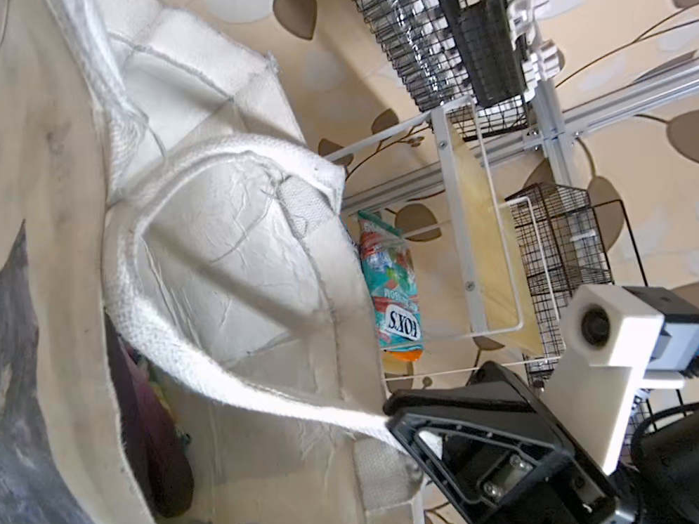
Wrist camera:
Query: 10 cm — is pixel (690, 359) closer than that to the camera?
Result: Nope
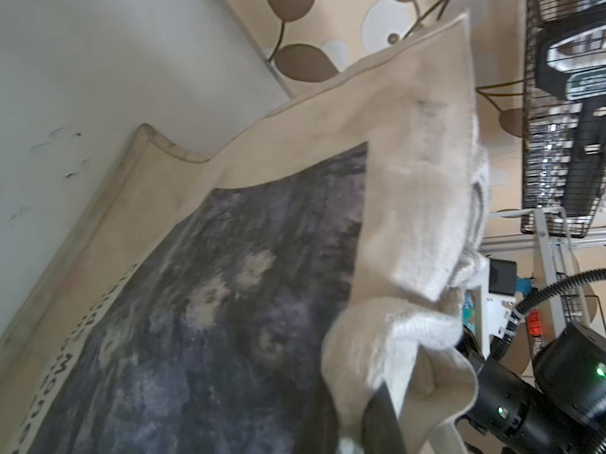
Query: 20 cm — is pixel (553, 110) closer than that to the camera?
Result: Nope
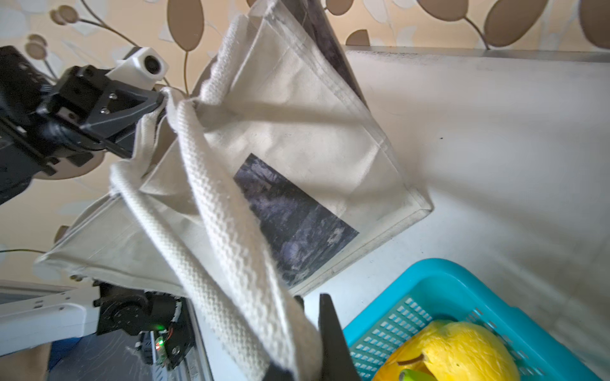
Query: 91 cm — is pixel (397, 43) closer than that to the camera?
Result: Yep
